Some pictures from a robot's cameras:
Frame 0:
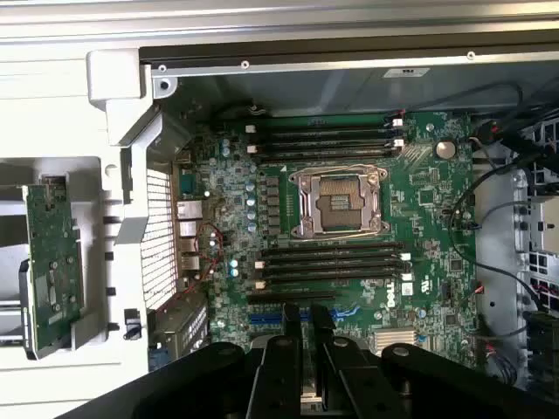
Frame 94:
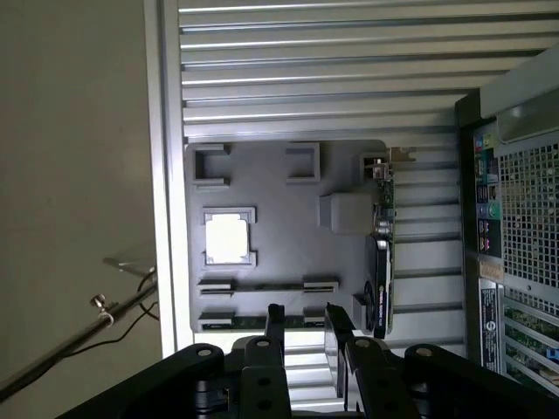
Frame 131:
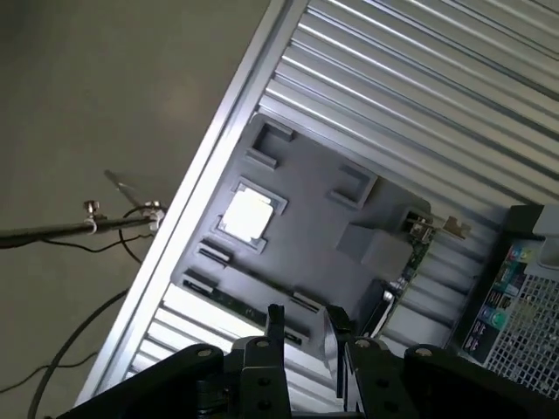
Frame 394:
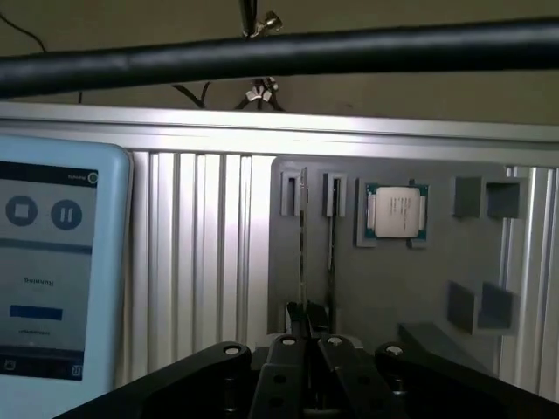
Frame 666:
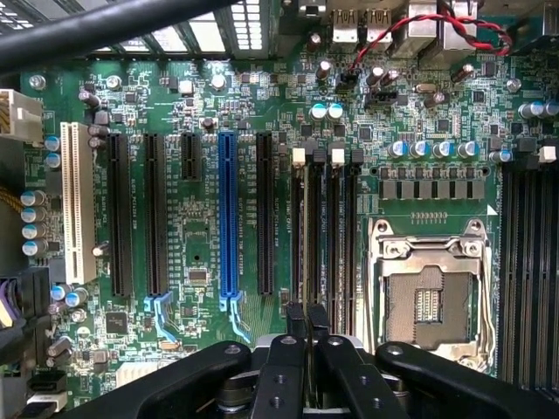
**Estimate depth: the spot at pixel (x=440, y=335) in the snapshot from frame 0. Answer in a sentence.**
The depth is 363 mm.

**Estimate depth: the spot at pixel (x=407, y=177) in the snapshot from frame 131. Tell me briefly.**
Roughly 377 mm from the viewpoint.

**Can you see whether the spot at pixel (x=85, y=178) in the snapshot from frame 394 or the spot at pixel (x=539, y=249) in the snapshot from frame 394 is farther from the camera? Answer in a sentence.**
The spot at pixel (x=539, y=249) in the snapshot from frame 394 is farther.

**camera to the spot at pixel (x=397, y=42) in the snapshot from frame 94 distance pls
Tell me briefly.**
Roughly 375 mm from the viewpoint.

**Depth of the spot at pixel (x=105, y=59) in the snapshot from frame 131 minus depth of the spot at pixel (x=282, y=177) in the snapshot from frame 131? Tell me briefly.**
858 mm farther.

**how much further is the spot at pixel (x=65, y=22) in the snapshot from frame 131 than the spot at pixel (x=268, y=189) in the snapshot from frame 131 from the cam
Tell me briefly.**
859 mm.

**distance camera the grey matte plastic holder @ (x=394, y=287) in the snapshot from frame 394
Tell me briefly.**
Around 305 mm.

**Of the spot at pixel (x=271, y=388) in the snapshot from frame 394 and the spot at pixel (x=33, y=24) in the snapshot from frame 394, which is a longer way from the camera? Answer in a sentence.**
The farther one is the spot at pixel (x=33, y=24) in the snapshot from frame 394.

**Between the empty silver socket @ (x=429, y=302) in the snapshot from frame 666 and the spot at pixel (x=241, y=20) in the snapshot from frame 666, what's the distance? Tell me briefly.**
181 mm

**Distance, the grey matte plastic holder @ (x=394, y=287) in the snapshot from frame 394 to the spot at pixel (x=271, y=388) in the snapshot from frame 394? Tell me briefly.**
250 mm

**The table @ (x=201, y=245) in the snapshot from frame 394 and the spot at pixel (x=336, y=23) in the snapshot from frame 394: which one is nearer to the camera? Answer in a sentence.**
The table @ (x=201, y=245) in the snapshot from frame 394 sits closer.

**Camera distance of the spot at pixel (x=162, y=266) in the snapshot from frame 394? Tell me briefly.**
Close to 302 mm.

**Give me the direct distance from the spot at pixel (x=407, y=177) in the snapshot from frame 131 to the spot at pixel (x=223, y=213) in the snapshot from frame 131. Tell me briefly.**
Just about 204 mm.

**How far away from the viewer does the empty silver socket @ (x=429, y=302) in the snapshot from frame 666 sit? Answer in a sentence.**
It's about 202 mm away.

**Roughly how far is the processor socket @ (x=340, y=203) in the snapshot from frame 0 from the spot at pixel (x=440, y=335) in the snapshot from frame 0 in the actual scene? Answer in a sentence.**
It's about 177 mm.

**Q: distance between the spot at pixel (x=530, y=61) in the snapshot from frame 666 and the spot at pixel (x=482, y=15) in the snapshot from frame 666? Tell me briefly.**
43 mm or so.

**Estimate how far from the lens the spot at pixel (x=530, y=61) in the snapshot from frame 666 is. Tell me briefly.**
Maybe 199 mm.

